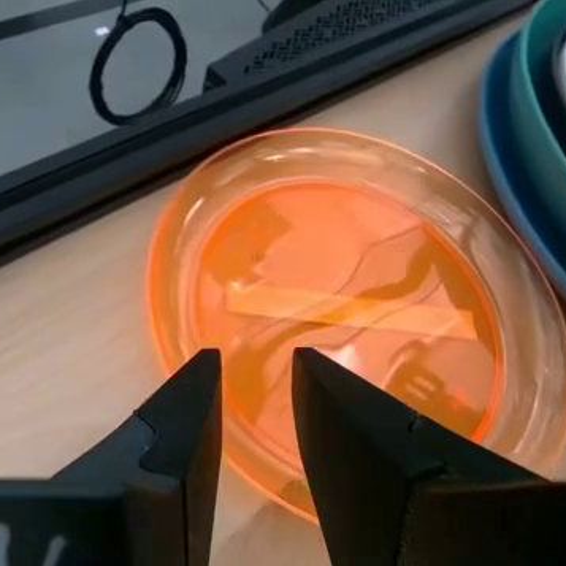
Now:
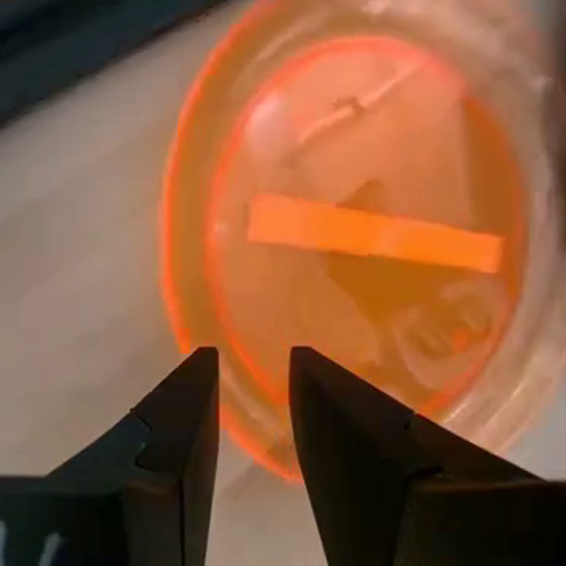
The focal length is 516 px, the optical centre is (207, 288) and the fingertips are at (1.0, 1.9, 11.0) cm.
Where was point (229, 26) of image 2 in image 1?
[189, 182]
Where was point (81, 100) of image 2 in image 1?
[66, 243]
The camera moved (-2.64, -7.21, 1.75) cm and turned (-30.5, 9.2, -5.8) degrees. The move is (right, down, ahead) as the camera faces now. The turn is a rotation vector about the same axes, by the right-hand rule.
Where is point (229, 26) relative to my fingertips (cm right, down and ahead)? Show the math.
In image 1: (189, 182)
Lens distortion: small
With the camera's turn undone = (189, 182) rotated by (30.5, -9.2, 5.8) degrees = (115, -193)
Shift in y = -193 - 26 = -219 px
Pixels from centre = -193 - 288 = -481 px
Depth = (focal length * move down - pixels from centre * move ahead) / shift = (516 * (-7.21) - (-481) * 1.75) / (-219) = (-3720.36 - (-841.75)) / (-219) = -2878.61 / (-219) = 13.1 cm
Right of the camera = (x - centre x) * depth / focal length = (229 - 207) * 13.1 / 516 = 0.6 cm
Down from the camera = (y - centre y) * depth / focal length = (26 - 288) * 13.1 / 516 = -6.7 cm
From the fingertips = (right, down, depth) - fingertips = (0.6, -6.7, 13.1) - (1.0, 1.9, 11.0) = (-0.4, -8.6, 2.1) cm
Would closing now pinch that exact spot? no
